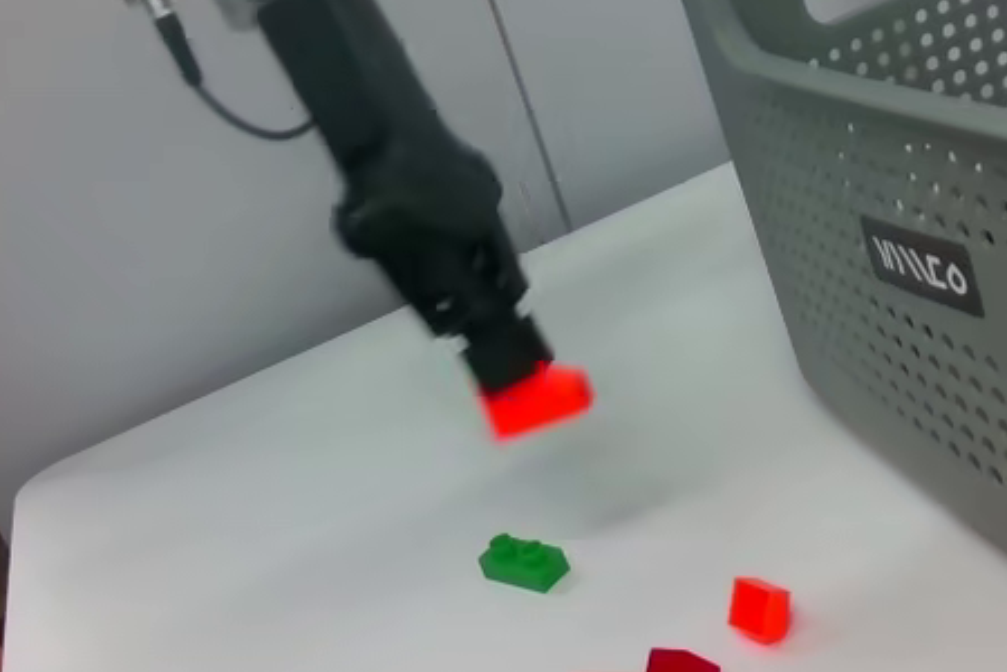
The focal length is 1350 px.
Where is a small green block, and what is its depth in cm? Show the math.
Position in the image: (529, 563)
Edge pixels: (485, 553), (564, 572)
Apparent size = √((564 − 485)² + (572 − 553)²) = 81 px
Actual size ≈ 3.3 cm
Depth = focal length × actual size / apparent size = 1350 × 3.3 / 81 = 55.0 cm
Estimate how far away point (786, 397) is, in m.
0.570
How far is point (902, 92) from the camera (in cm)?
36.3
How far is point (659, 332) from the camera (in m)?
0.666
